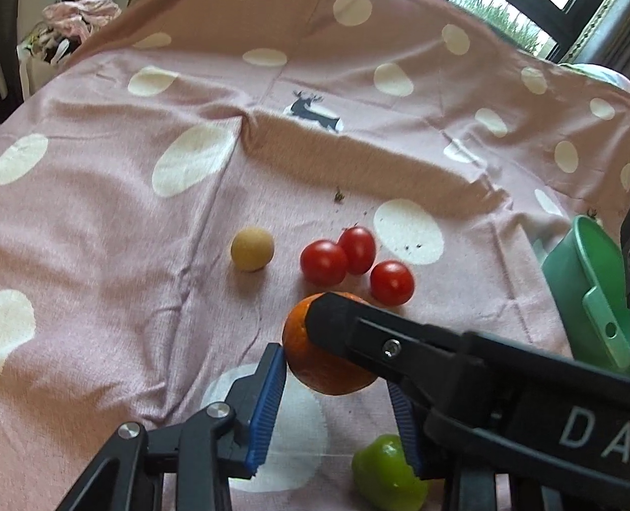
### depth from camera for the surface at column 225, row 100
approx. 25.4 centimeters

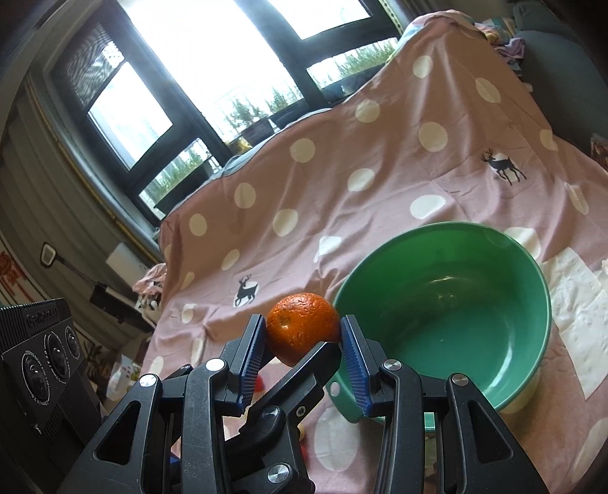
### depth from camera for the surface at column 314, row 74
approx. 93.1 centimeters

